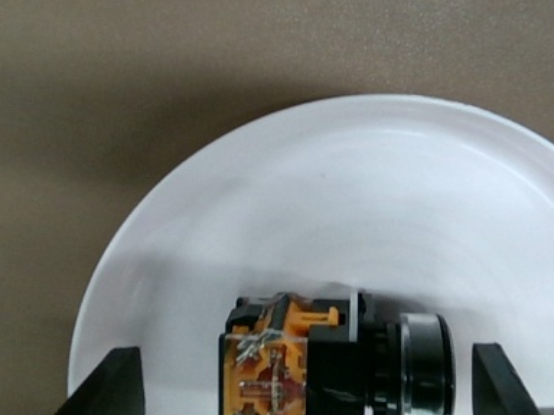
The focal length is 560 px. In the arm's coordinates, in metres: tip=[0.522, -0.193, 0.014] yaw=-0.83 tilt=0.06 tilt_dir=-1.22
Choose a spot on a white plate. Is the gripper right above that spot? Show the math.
White plate: pixel (485, 208)
Where the gripper would land: (306, 354)
Error right in the image ≈ 0.058 m
Error up in the image ≈ 0.039 m
Image right, in the arm's axes = (cos(yaw), sin(yaw)) = (cos(-0.83), sin(-0.83)) = (0.675, -0.738)
Image up, in the arm's axes = (-sin(yaw), cos(yaw)) = (0.738, 0.675)
Move = error right · image right + error up · image up = 0.058 · (0.675, -0.738) + 0.039 · (0.738, 0.675) = (0.068, -0.016) m
New position = tip + move = (0.522, -0.193) + (0.068, -0.016) = (0.590, -0.209) m
Length of the move = √(0.068² + (-0.016)²) = 0.070 m
Lined up (within 0.02 m)? 0.070 ≥ 0.02, so no
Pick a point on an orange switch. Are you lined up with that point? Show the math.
Orange switch: pixel (333, 371)
Where the gripper would land: (306, 354)
Error right in the image ≈ 0.008 m
Error up in the image ≈ -0.002 m
Image right, in the arm's axes = (cos(yaw), sin(yaw)) = (cos(-0.83), sin(-0.83)) = (0.675, -0.738)
Image up, in the arm's axes = (-sin(yaw), cos(yaw)) = (0.738, 0.675)
Move = error right · image right + error up · image up = 0.008 · (0.675, -0.738) + (-0.002) · (0.738, 0.675) = (0.004, -0.007) m
New position = tip + move = (0.522, -0.193) + (0.004, -0.007) = (0.526, -0.200) m
Length of the move = √(0.004² + (-0.007)²) = 0.008 m
Lined up (within 0.02 m)? 0.008 < 0.02, so yes
